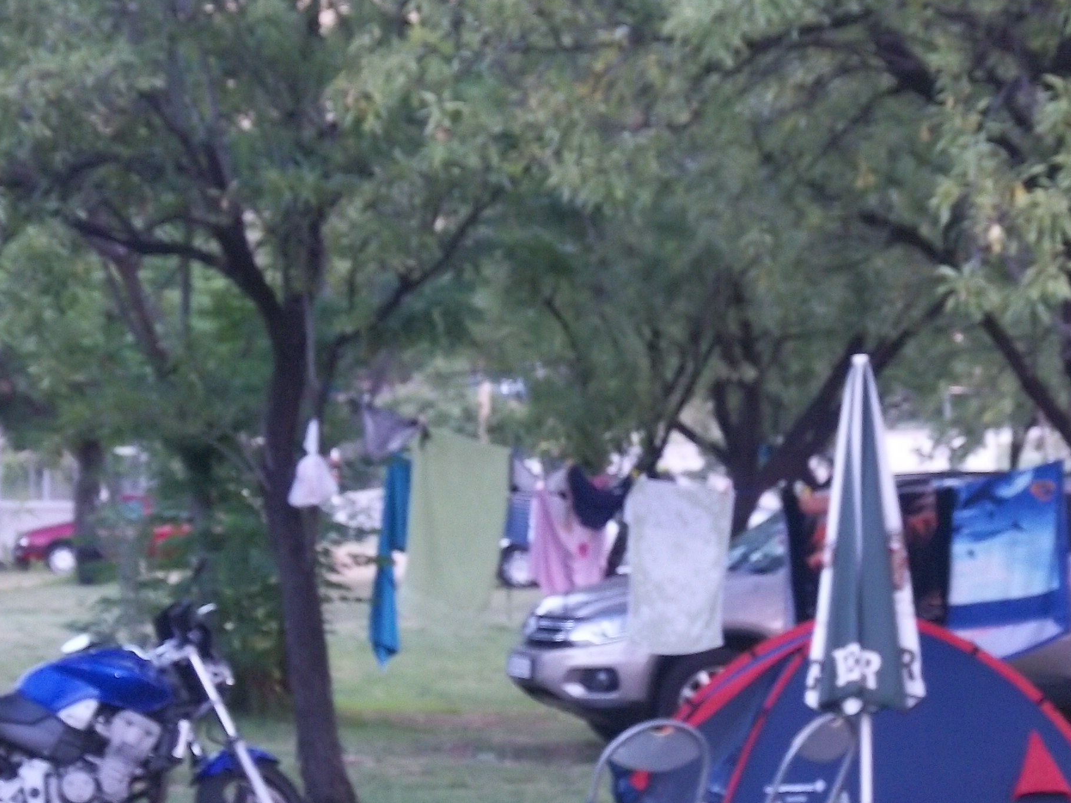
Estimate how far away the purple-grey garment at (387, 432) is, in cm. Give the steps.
Edges: (363, 427), (420, 427)
Real size ≈ 27.0 cm
Size in the image = 420 - 363 = 57 px
Focal length ≈ 4380 px
Distance = focal length · real size / size in the image = 4380 · 27.0 / 57 = 2074.7 cm
